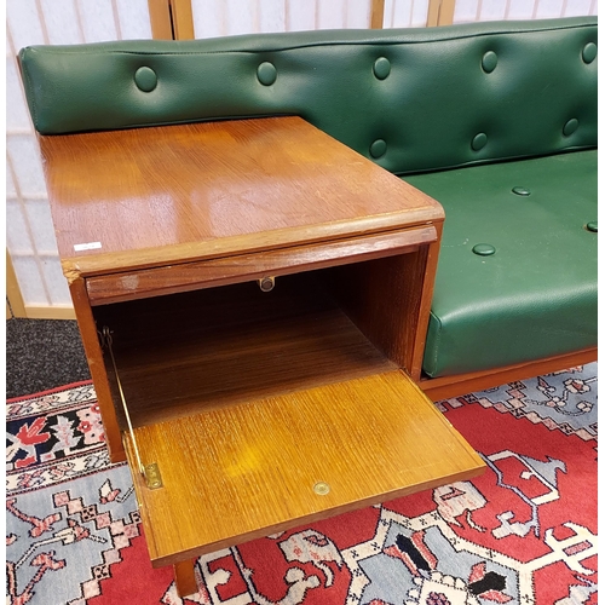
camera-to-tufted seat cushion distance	4.9 ft
